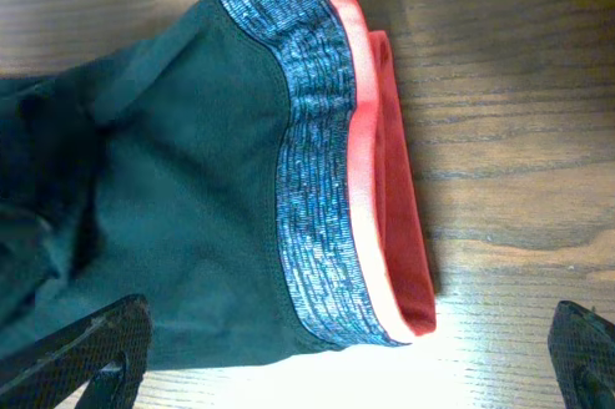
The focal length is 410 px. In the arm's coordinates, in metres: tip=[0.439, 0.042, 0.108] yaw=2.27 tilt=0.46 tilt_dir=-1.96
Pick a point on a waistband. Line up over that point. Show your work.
Waistband: at (317, 173)
Spot straight below the gripper: (387, 269)
Error right in the picture ≈ -0.031 m
Error up in the picture ≈ 0.036 m
Picture right, in the arm's axes = (cos(yaw), sin(yaw)) = (cos(2.27), sin(2.27)) = (-0.644, 0.765)
Picture up, in the arm's axes = (-sin(yaw), cos(yaw)) = (-0.765, -0.644)
Move = error right × picture right + error up × picture up = -0.031 × (-0.644, 0.765) + 0.036 × (-0.765, -0.644) = (-0.008, -0.047) m
Target = tip + move = (0.439, 0.042) + (-0.008, -0.047) = (0.431, -0.005) m
Distance to move = √((-0.008)² + (-0.047)²) = 0.048 m
Lined up to begin with (within 0.02 m)? 0.048 ≥ 0.02, so no
